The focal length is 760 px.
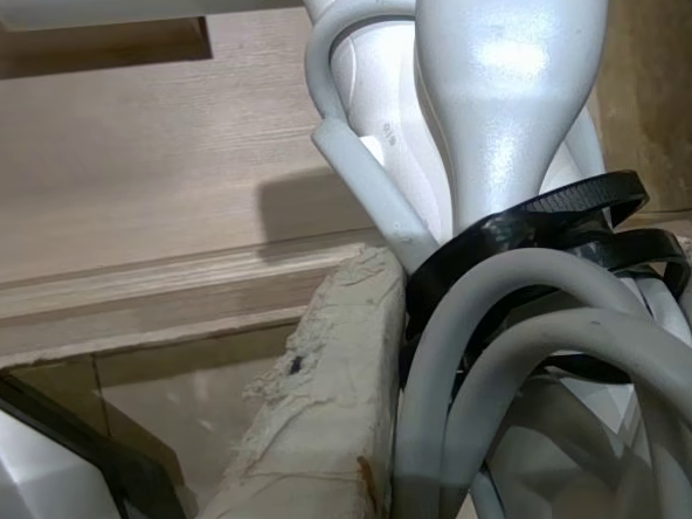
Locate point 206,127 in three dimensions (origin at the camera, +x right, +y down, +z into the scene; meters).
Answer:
(-0.098, -0.096, 0.593)

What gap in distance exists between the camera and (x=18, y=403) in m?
0.647

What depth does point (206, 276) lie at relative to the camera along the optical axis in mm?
590

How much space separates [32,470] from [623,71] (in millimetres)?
596

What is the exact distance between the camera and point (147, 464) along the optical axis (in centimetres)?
74.4

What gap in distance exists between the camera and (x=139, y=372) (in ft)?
2.688

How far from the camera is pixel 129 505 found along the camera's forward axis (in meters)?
0.678

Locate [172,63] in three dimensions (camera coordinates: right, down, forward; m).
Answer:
(-0.121, -0.141, 0.590)

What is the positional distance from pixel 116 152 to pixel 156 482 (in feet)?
1.054

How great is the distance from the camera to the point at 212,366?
32.32 inches

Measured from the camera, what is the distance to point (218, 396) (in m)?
0.821

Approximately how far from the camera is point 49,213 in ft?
1.922

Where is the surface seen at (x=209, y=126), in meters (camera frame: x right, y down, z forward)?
(-0.096, -0.097, 0.593)

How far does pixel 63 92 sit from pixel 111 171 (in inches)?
2.44

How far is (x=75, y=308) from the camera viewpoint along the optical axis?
56.4cm
